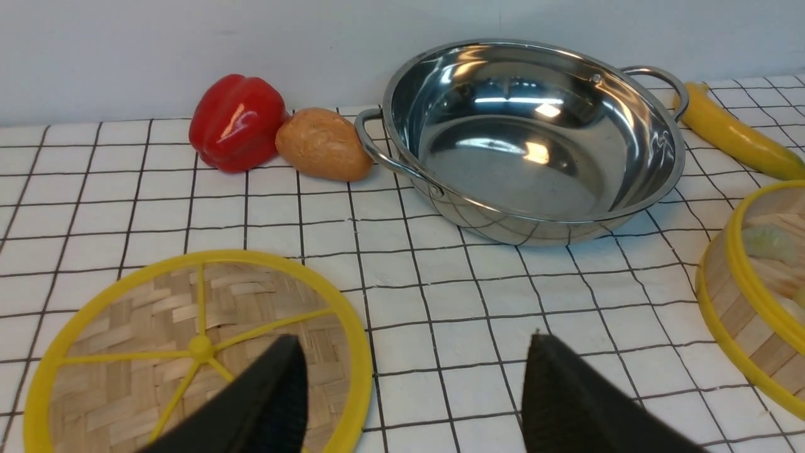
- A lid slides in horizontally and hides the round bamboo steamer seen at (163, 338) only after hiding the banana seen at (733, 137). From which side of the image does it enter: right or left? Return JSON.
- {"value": "right"}
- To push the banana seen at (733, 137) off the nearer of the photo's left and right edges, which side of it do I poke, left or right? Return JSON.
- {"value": "left"}
